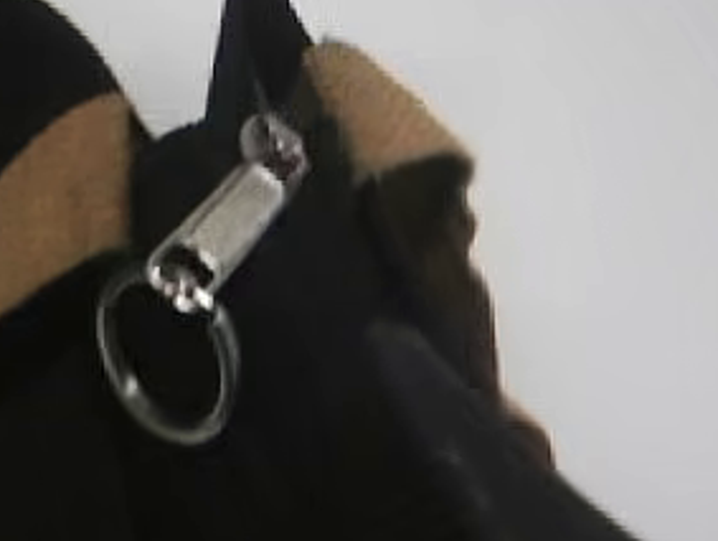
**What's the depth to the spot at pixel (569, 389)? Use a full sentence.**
The scene depth at the spot at pixel (569, 389) is 15.0 in.

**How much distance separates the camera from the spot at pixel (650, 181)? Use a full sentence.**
The depth of the spot at pixel (650, 181) is 17.1 in.

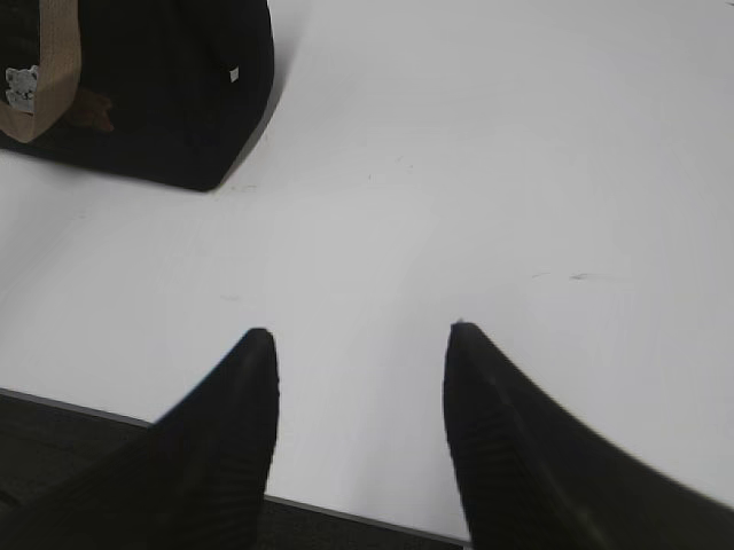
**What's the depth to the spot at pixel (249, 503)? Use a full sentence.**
The scene depth at the spot at pixel (249, 503) is 3.7 in.

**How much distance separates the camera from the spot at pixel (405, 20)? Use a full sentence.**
The depth of the spot at pixel (405, 20) is 21.6 in.

